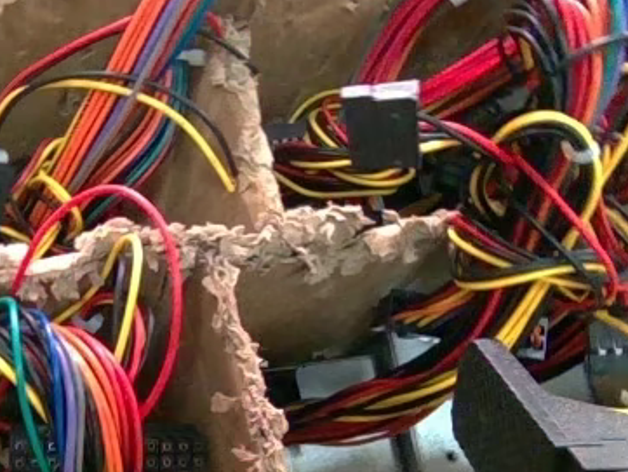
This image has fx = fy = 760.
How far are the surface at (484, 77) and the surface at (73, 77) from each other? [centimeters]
approx. 11.7 cm
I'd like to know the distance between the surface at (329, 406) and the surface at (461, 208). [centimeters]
approx. 8.2 cm
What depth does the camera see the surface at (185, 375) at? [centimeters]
approx. 19.5 cm
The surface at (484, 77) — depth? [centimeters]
approx. 23.6 cm
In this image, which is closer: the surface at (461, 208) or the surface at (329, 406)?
the surface at (461, 208)
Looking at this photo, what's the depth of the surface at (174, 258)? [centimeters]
approx. 17.7 cm
